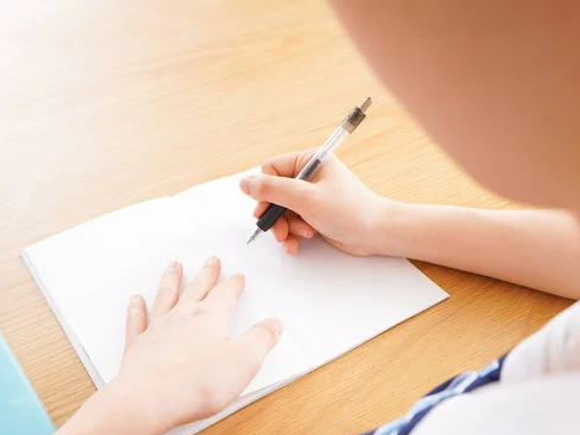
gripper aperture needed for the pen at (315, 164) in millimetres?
9mm
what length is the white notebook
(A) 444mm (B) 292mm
(B) 292mm
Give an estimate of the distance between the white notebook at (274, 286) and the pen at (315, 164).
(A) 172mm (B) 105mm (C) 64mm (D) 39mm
(B) 105mm
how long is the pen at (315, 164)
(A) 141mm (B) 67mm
(A) 141mm
